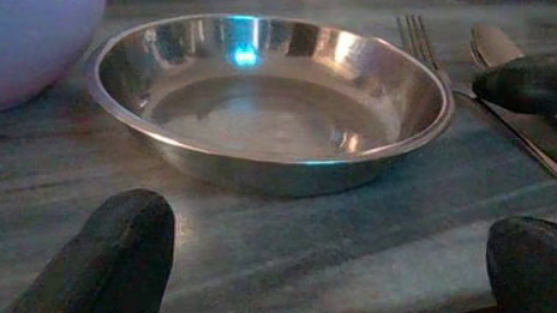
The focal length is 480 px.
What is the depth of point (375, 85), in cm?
24.9
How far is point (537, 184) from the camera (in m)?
0.216
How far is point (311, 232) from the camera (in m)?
0.172
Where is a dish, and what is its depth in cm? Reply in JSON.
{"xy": [269, 95], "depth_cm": 24.7}
